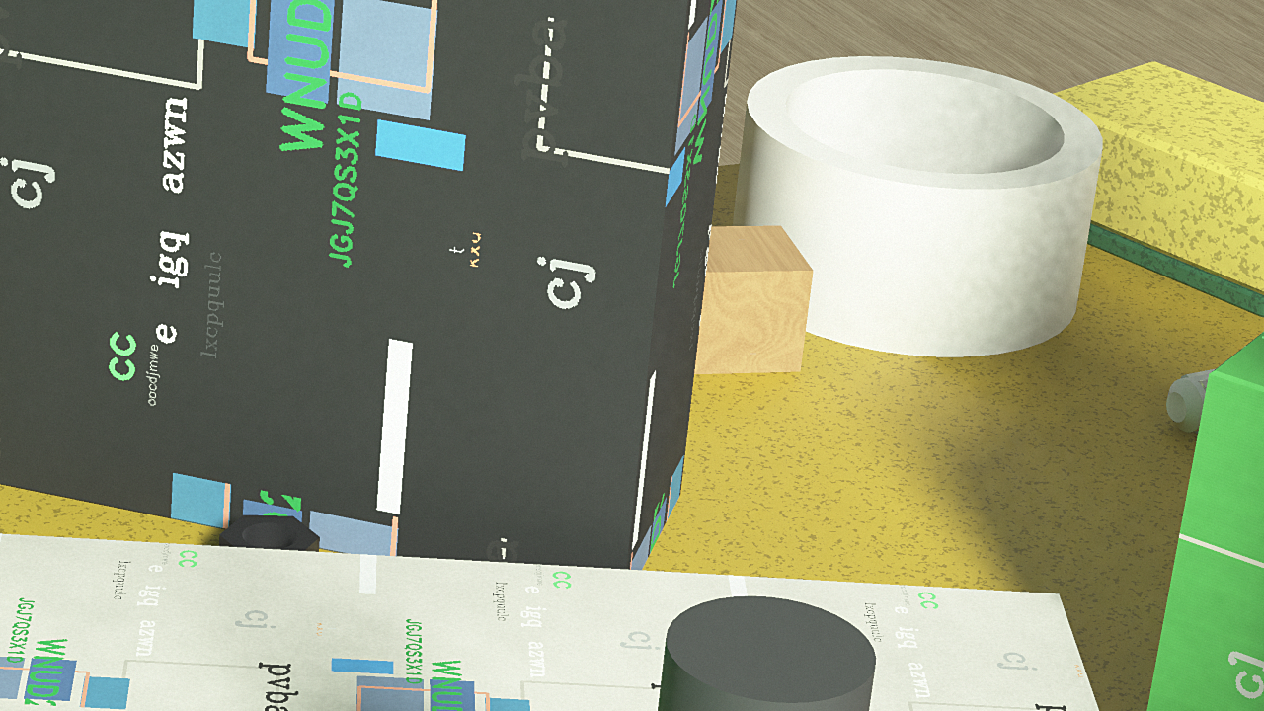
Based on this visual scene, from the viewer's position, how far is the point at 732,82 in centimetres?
360.9

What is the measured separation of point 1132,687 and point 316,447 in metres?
0.189

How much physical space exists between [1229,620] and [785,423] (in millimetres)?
188

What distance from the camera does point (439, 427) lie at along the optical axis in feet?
2.509

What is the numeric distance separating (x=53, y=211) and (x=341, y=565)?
0.103 m

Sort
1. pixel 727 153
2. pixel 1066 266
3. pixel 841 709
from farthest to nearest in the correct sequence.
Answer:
pixel 727 153 > pixel 1066 266 > pixel 841 709

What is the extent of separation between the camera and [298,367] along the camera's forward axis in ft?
2.517

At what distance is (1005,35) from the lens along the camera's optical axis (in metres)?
3.829

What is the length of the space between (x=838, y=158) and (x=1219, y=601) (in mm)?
234

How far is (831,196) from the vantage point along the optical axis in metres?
0.902

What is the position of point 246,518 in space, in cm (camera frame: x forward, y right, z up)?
(77.3, -8.6, -3.7)

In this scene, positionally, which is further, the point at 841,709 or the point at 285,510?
the point at 285,510

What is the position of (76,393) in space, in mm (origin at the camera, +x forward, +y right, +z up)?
(783, -126, -9)

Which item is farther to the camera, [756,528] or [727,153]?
[727,153]

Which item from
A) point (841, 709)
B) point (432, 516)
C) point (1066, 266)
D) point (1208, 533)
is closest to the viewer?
point (841, 709)

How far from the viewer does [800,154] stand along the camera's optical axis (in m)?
0.905

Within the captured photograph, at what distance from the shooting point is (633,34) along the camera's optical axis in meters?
0.717

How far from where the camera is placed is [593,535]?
0.766 meters

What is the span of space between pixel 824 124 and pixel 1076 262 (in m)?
0.085

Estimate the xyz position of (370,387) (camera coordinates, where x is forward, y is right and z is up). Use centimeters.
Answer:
(76.5, -5.8, -0.7)

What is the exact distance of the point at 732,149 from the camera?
3436 mm

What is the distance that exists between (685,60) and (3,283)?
0.551 feet
